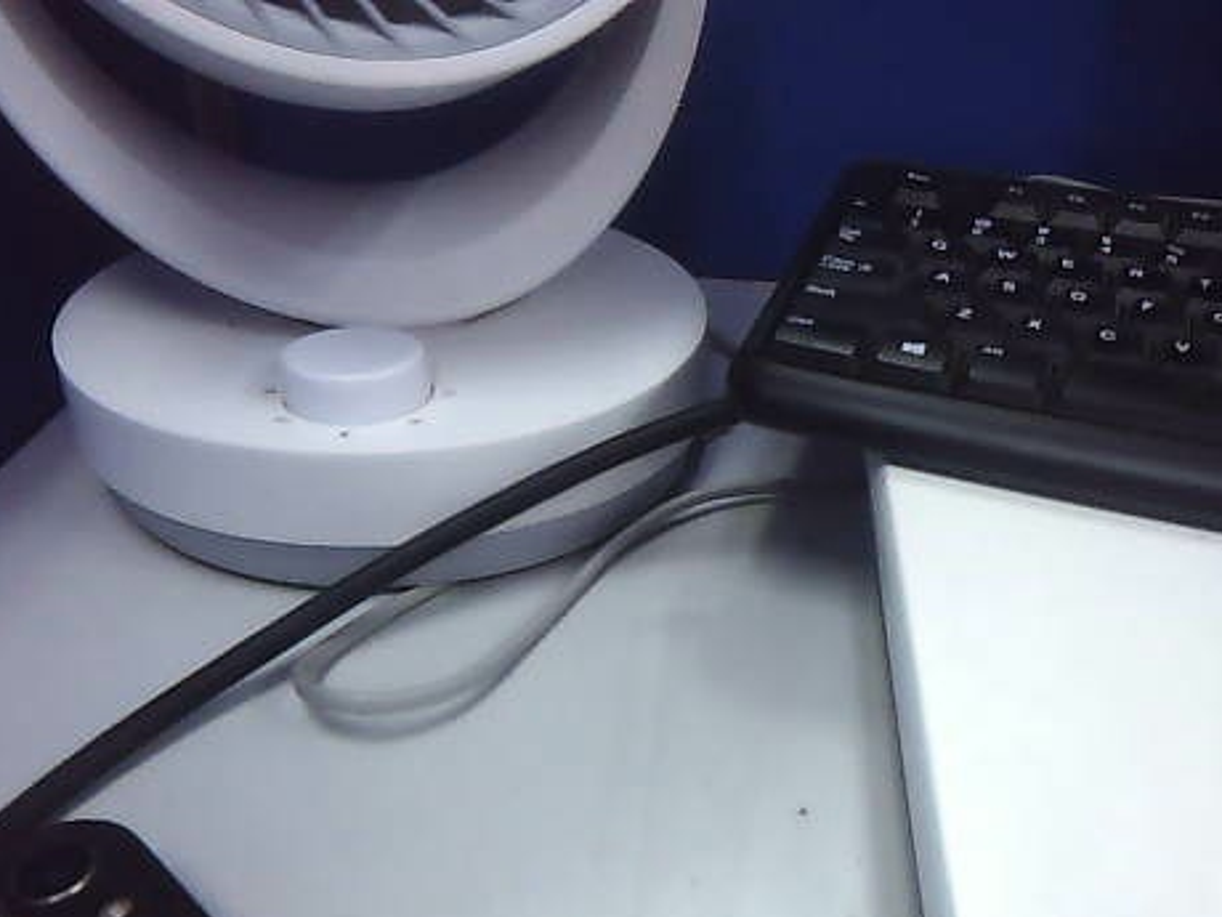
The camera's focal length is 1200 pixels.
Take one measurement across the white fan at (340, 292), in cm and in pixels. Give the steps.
Physical span ~ 20.0 cm
Edges: (78, 292), (699, 292)
Span in pixels = 699 - 78 = 621 px
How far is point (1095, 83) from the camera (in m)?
0.51
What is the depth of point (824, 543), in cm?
38.5
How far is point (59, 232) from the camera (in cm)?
42.4
